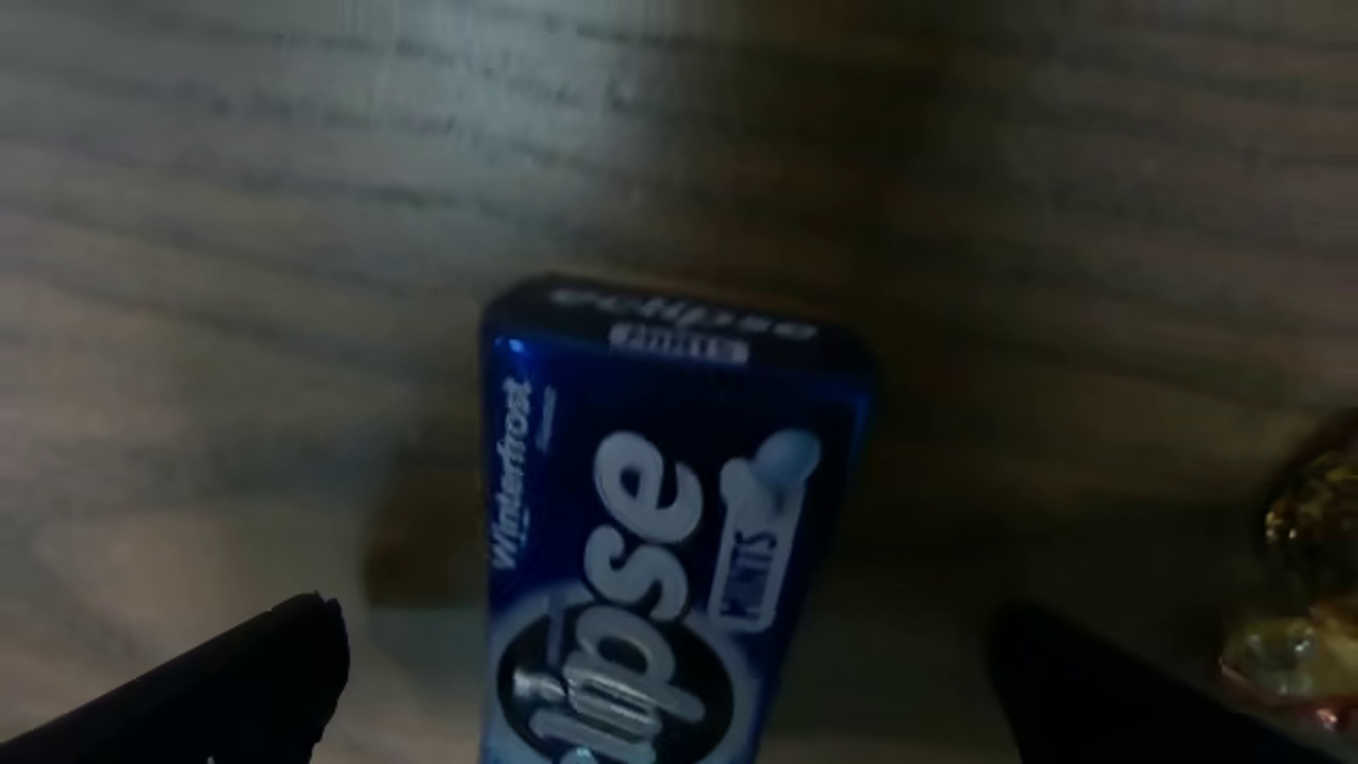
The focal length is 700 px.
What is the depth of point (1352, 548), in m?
0.085
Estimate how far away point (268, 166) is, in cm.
8.2
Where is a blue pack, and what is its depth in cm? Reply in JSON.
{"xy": [646, 529], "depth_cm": 7.6}
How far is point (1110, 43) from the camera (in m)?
0.069
